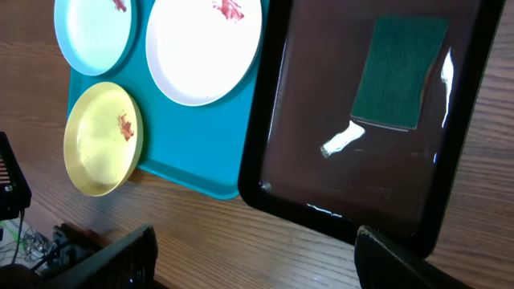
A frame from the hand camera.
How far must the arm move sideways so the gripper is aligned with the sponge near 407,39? 13 centimeters right
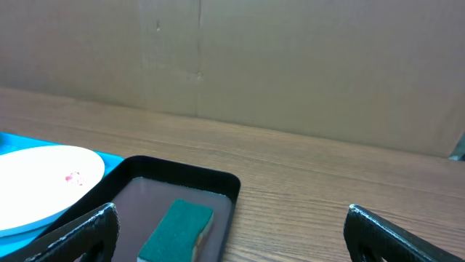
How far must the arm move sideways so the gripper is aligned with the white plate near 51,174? 29 centimeters left
